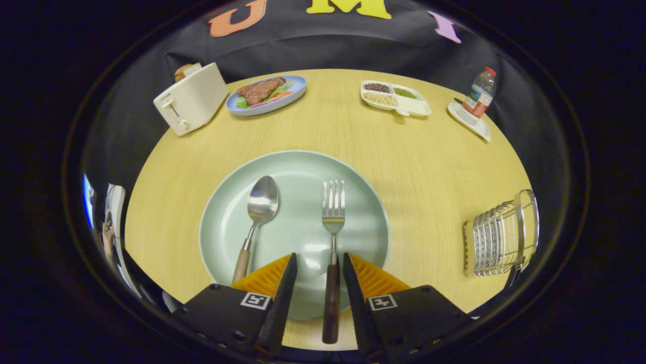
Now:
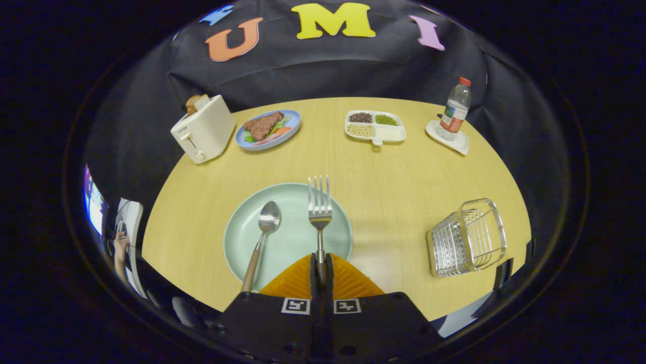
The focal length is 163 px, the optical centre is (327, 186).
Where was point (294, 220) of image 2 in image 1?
[298, 203]
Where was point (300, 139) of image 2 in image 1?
[305, 103]
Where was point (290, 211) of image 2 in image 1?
[293, 190]
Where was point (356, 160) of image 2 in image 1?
[377, 129]
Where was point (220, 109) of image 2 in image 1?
[212, 77]
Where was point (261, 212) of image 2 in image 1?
[253, 192]
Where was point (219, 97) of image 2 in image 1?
[213, 64]
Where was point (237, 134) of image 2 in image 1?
[229, 100]
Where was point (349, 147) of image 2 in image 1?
[367, 115]
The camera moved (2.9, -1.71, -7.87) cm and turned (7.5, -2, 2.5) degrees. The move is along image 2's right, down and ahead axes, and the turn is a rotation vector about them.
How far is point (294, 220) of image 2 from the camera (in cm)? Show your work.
In image 1: (298, 203)
Lens distortion: too large to triangulate
Depth ≈ 25.3 cm
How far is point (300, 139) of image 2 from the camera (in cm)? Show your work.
In image 1: (305, 103)
Lens distortion: too large to triangulate
Depth ≈ 41.2 cm
